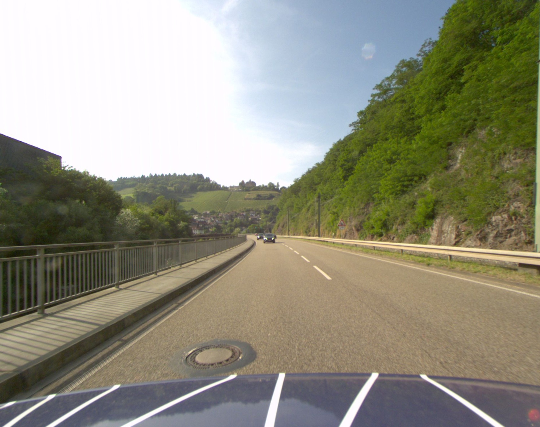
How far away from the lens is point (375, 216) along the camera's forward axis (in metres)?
34.7

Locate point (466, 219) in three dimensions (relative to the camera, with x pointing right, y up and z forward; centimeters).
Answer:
(1454, -48, 1960)

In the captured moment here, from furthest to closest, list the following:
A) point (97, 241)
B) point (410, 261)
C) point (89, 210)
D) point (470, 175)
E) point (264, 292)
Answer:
point (89, 210) > point (97, 241) > point (470, 175) > point (410, 261) > point (264, 292)

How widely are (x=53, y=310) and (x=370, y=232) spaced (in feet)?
129

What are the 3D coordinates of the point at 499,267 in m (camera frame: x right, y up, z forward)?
(6.91, -1.63, 7.80)

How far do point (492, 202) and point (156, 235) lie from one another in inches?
2466

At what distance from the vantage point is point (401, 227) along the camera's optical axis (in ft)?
99.4

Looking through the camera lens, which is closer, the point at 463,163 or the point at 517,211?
the point at 517,211

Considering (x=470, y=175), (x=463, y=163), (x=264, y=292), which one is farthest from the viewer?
(x=463, y=163)

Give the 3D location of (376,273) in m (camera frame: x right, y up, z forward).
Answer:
(3.78, -2.12, 9.33)

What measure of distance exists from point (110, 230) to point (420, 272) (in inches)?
1515

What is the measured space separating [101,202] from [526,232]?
5391 cm

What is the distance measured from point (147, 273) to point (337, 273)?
21.1ft

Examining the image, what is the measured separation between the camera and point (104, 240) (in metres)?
32.8

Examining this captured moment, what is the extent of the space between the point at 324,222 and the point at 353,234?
23.7m

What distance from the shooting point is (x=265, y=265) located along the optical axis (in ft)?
47.0

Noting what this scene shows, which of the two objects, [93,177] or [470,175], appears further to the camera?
[93,177]

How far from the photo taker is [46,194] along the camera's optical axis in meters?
33.7

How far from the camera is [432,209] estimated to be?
2470 centimetres

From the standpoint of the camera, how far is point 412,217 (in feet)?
95.9

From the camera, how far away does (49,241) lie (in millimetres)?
29563

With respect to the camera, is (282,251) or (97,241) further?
(97,241)

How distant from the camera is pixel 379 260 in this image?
509 inches
